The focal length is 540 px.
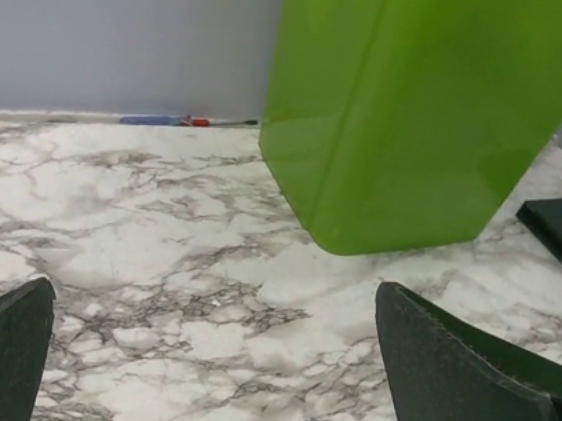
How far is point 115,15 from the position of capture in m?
0.637

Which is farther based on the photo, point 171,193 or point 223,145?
point 223,145

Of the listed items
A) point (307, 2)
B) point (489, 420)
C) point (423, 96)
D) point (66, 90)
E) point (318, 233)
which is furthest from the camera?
point (66, 90)

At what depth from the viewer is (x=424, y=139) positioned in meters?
0.510

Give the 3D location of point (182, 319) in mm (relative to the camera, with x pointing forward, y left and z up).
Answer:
(480, 89, -99)

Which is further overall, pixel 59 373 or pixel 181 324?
pixel 181 324

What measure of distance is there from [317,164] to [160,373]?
0.266m

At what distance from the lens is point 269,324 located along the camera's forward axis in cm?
49.9

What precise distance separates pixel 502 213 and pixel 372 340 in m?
0.322

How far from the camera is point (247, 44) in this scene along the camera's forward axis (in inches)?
28.04

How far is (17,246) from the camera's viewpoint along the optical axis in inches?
19.54

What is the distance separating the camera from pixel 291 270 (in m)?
0.562

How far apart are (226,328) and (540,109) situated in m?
0.366

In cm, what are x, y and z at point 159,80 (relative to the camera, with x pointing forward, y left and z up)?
(70.8, 16.2, 17.2)

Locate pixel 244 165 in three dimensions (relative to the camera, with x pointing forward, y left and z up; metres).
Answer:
(0.686, 0.047, 0.056)

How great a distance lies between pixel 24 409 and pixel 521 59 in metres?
0.481

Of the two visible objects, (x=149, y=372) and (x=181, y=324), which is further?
(x=181, y=324)

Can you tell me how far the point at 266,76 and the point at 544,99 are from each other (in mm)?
357

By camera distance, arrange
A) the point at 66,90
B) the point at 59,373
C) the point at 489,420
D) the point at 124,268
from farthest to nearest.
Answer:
the point at 66,90 > the point at 124,268 > the point at 59,373 > the point at 489,420

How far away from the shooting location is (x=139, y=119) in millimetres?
714

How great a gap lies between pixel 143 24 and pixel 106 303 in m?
0.361

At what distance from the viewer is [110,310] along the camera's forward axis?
46.9cm

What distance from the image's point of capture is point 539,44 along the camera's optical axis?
1.558 feet
